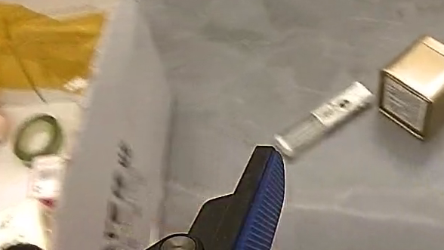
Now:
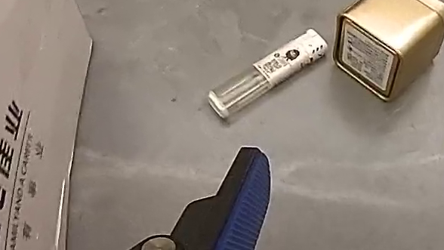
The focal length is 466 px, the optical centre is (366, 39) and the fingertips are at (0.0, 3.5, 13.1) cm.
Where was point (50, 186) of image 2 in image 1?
[148, 210]
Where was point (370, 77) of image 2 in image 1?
[408, 120]
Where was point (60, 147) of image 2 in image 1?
[154, 181]
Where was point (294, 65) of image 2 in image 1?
[345, 112]
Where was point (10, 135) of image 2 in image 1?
[124, 168]
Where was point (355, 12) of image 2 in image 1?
[393, 67]
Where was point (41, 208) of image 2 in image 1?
[143, 227]
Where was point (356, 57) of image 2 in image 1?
[396, 104]
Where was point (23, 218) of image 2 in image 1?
[132, 234]
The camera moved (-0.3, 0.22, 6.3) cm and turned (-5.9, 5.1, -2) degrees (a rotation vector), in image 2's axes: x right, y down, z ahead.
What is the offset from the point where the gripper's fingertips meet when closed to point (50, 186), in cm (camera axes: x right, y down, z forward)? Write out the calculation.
Same point in image 1: (148, 210)
Lens distortion: too large to triangulate
Depth ~ 18.3 cm
Right of the camera ~ -15.6 cm
Down from the camera ~ 7.2 cm
Offset = (right, down, depth) - fingertips = (-15.6, 7.2, 18.3) - (0.0, 3.5, 13.1) = (-15.6, 3.7, 5.2) cm
Between the fingers? no
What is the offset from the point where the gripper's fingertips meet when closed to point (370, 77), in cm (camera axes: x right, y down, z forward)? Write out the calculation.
Same point in image 1: (408, 120)
Lens distortion: small
Corrected for the turn = (408, 120) rotated by (5.9, -5.1, 2) degrees = (364, 72)
Parallax in x = 364 - 370 = -6 px, too small to triangulate
Depth ~ 27.4 cm
Right of the camera = (x - centre x) * depth / focal length = (370 - 366) * 27.4 / 466 = 0.2 cm
Down from the camera = (y - centre y) * depth / focal length = (77 - 39) * 27.4 / 466 = 2.2 cm
Offset = (right, down, depth) - fingertips = (0.2, 2.2, 27.4) - (0.0, 3.5, 13.1) = (0.2, -1.3, 14.3) cm
Between the fingers? no
